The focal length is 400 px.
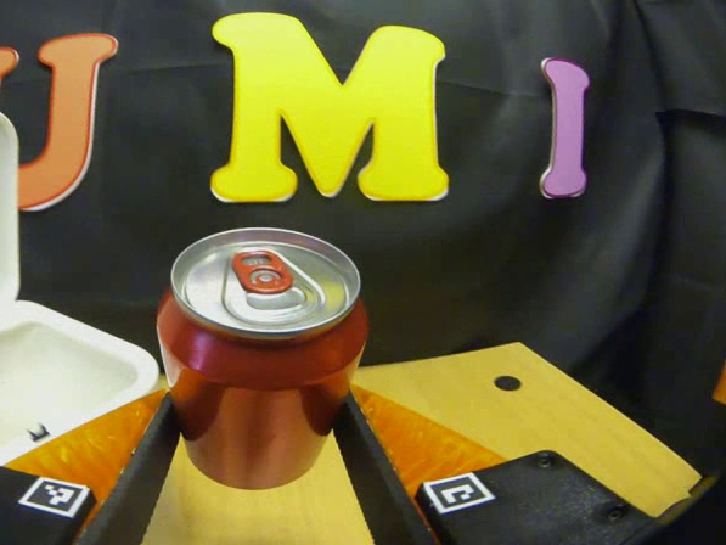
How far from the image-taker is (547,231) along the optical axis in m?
0.681

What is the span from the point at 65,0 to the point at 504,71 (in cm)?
72.0

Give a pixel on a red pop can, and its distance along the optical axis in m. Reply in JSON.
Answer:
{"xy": [260, 358], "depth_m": 0.091}

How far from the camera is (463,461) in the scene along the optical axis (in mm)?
94

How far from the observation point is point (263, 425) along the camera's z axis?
0.334 ft

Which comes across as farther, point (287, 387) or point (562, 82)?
point (562, 82)

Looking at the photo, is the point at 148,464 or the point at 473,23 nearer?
the point at 148,464

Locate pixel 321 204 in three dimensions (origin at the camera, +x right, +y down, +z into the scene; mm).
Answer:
(-55, -104, 522)

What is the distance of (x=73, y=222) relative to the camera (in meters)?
0.410

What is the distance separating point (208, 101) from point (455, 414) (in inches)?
24.76

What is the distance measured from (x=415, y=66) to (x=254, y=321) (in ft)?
1.834

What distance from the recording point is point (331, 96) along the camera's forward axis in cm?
47.8

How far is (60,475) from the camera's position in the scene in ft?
0.210

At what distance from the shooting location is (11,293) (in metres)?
0.221

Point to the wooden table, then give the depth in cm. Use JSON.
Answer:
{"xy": [546, 419], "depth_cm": 55.0}

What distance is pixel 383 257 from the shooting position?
581 mm

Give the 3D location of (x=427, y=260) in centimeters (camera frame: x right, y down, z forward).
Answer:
(10.3, -1.9, 60.9)

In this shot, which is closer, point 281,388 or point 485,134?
point 281,388

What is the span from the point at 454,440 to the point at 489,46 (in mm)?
681
